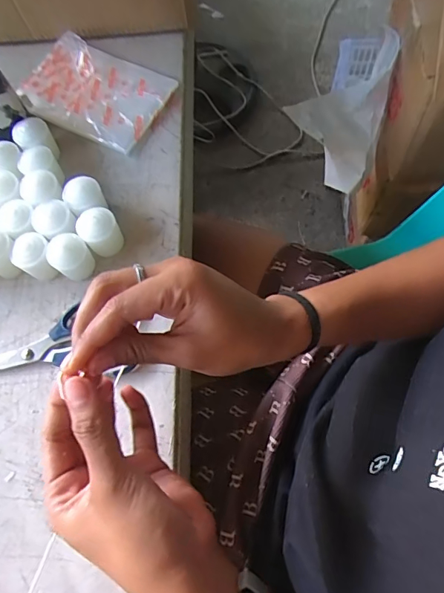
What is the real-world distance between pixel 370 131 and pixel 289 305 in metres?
0.588

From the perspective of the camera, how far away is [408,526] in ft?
0.762

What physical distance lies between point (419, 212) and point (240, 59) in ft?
4.166

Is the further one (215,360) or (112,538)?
(215,360)

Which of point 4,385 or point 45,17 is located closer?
point 4,385

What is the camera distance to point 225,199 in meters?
1.376

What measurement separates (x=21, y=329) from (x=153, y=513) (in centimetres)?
28.6

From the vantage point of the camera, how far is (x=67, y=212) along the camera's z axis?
17.58 inches

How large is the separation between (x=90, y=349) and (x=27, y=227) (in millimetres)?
259

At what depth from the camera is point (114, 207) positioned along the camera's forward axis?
488mm

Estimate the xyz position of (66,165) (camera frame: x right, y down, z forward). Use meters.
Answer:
(-0.185, -0.156, 0.527)

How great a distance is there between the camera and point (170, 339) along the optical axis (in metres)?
0.263

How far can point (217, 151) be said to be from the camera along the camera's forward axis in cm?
143.7

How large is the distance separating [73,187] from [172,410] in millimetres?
245

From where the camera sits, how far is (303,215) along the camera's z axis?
1349mm

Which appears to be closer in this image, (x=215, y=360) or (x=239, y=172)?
(x=215, y=360)

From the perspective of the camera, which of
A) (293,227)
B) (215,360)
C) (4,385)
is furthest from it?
(293,227)

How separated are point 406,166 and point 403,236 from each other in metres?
0.180

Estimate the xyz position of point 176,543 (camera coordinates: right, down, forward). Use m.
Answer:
(-0.023, 0.126, 0.226)

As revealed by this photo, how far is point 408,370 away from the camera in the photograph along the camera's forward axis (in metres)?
0.356

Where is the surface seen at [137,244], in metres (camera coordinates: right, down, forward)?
(-0.090, -0.055, 0.470)

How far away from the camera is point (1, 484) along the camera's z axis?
392 mm

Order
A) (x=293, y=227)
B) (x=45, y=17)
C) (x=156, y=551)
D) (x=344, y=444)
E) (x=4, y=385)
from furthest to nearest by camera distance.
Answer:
(x=293, y=227) → (x=45, y=17) → (x=4, y=385) → (x=344, y=444) → (x=156, y=551)
